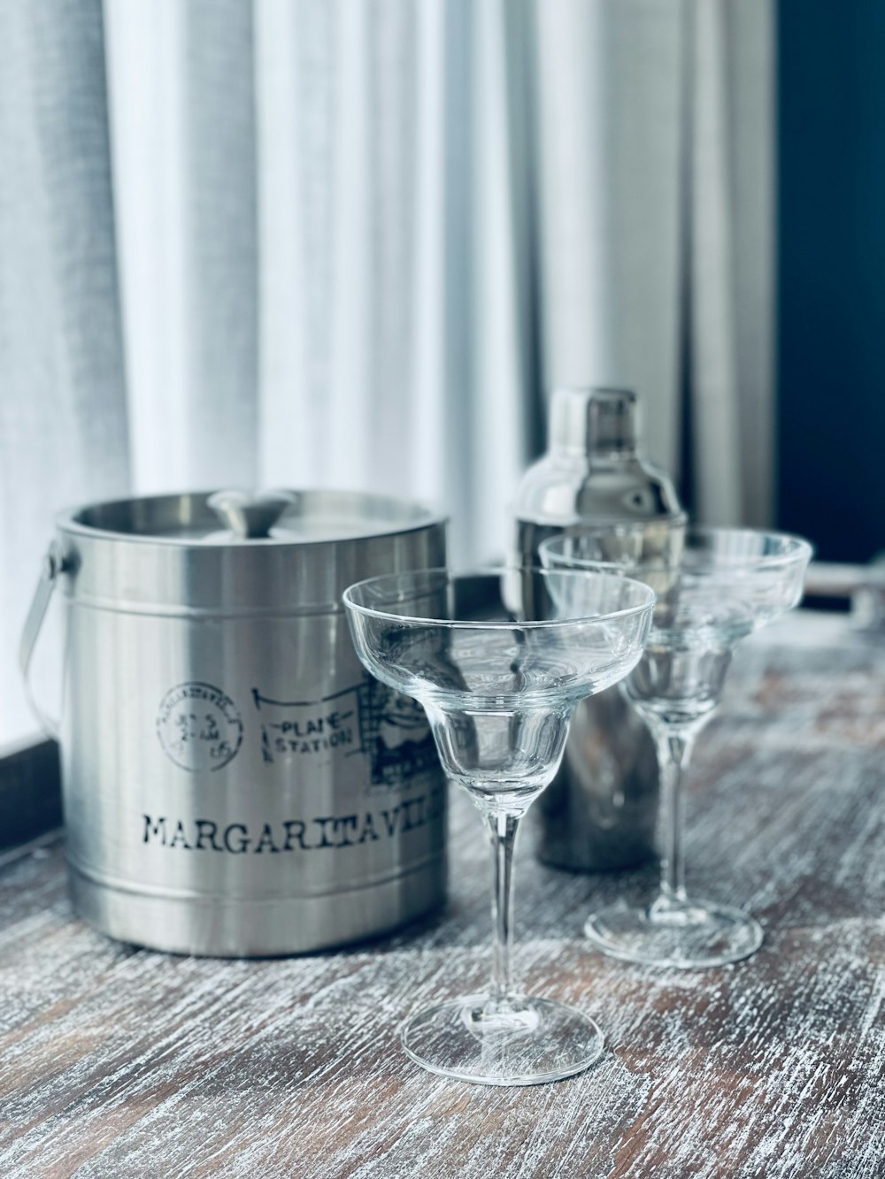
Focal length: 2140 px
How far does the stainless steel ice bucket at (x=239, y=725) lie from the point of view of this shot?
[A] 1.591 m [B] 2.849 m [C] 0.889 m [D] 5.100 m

C

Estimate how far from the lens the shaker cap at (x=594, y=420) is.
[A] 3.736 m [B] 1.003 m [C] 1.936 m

B

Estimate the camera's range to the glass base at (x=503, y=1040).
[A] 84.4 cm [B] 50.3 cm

A

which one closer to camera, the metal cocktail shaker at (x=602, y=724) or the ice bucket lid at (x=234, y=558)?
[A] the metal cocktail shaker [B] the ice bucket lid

B

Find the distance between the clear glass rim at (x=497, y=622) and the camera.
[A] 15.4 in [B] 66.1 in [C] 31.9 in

C

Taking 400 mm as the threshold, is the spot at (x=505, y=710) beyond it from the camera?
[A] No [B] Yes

B

